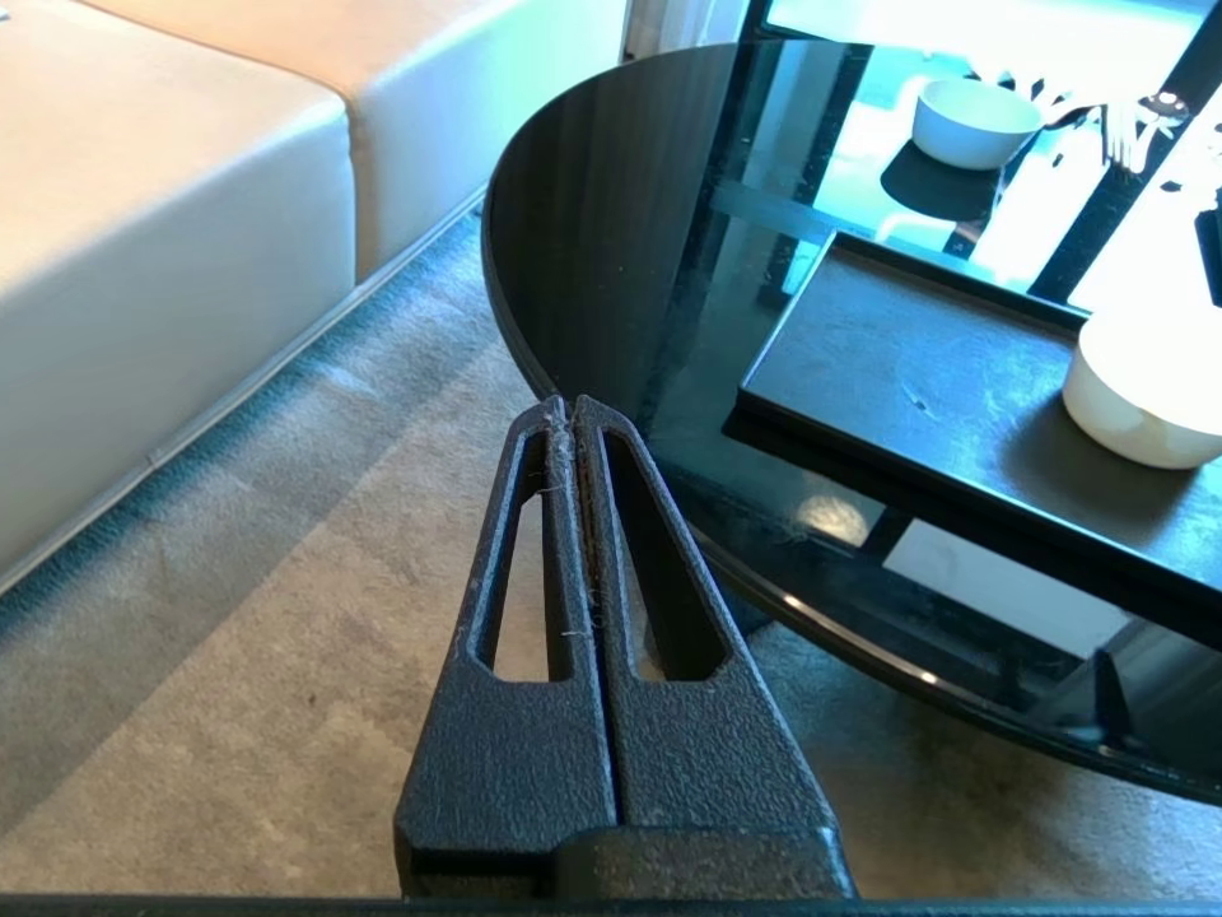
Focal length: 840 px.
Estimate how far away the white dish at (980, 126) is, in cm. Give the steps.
Real span ≈ 10.6 cm
Opposite edges: (916, 112), (1029, 137)
Span in the image = √((1029 - 916)² + (137 - 112)²) = 116 px
Depth = focal length · real span / span in the image = 840 · 10.6 / 116 = 76.8 cm
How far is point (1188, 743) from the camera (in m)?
0.411
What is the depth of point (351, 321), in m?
1.332
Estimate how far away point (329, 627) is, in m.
0.948
